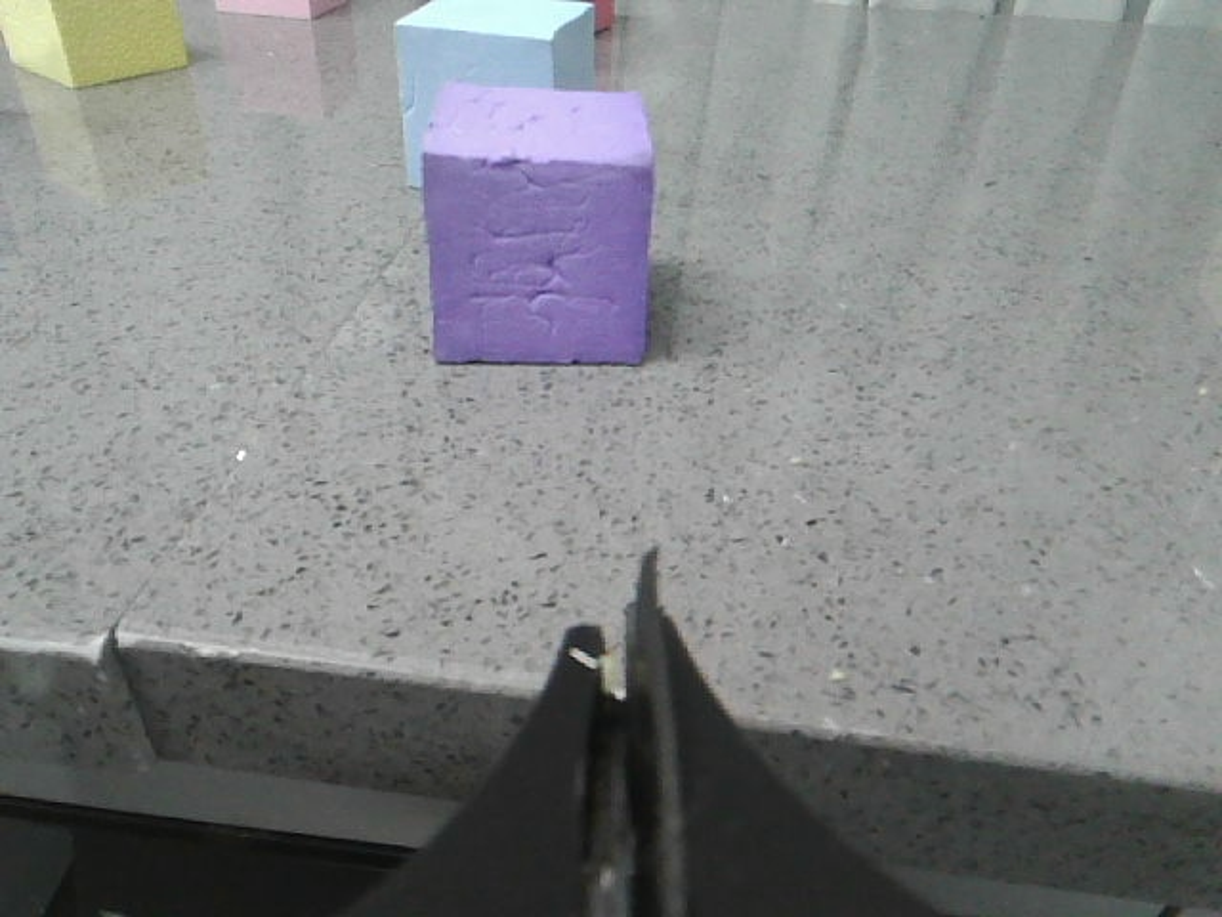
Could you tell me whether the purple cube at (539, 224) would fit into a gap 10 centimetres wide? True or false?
True
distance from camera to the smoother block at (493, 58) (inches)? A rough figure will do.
Estimated at 13 inches.
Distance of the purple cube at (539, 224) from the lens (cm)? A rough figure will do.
Close to 24 centimetres.
